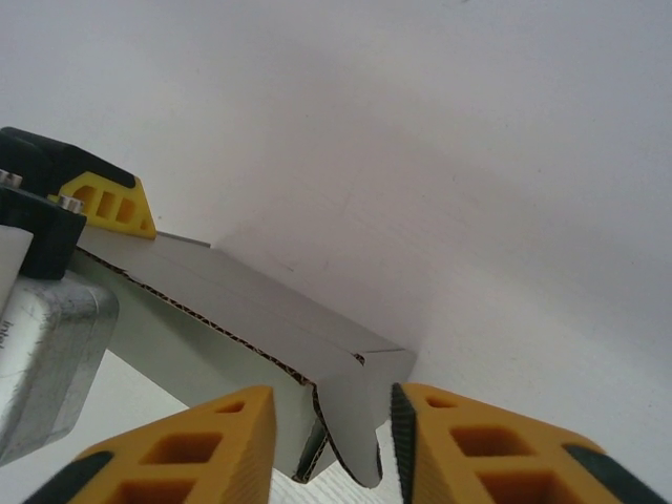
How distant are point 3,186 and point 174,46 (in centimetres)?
24.4

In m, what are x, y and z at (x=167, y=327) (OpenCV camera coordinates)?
(-0.058, 0.026, 0.138)

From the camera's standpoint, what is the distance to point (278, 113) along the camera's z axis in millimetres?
270

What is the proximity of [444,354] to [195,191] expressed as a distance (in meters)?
0.193

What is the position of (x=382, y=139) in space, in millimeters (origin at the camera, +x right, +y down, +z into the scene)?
(26, -66, 242)

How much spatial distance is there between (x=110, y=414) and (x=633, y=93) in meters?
0.357

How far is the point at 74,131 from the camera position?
1.097 ft

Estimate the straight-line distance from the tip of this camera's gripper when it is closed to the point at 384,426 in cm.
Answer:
13.2

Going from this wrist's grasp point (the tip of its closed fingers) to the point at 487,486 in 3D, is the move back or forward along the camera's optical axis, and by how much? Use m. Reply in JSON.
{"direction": "back", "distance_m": 0.034}

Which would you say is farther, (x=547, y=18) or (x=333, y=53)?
(x=333, y=53)

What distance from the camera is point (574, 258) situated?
0.646 ft

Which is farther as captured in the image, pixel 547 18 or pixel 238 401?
pixel 547 18

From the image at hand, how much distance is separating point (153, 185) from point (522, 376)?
265 millimetres

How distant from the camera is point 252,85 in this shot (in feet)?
0.926

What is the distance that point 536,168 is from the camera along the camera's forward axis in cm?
21.0

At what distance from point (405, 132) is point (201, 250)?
0.446 ft

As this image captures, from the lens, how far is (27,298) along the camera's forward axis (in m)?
0.120

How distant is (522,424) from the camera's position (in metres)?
0.071

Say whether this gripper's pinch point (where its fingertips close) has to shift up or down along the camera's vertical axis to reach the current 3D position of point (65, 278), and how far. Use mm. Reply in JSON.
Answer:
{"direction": "up", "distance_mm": 27}

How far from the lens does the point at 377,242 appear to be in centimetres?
23.1

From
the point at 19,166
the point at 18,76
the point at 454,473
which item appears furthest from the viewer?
the point at 18,76

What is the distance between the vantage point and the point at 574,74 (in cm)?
21.3

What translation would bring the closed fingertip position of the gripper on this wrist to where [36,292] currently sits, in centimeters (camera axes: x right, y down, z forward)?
(-9.1, -2.3, 2.8)

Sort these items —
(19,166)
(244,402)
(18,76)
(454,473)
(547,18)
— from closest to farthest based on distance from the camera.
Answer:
1. (454,473)
2. (244,402)
3. (19,166)
4. (547,18)
5. (18,76)

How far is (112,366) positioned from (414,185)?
23.1 centimetres

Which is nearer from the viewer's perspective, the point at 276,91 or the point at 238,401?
the point at 238,401

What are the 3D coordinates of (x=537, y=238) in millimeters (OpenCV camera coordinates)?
(99, -6, 204)
